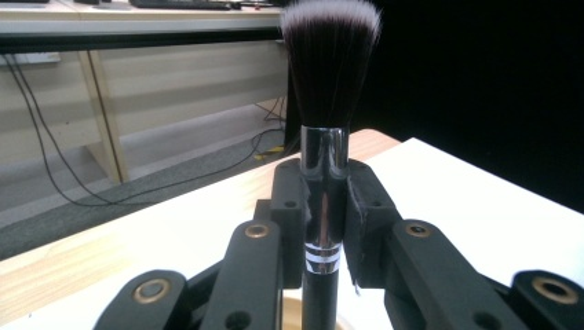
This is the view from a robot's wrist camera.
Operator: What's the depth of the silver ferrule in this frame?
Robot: around 0.089 meters
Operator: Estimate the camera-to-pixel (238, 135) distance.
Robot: around 1.937 meters
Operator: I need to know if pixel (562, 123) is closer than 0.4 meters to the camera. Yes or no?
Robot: no
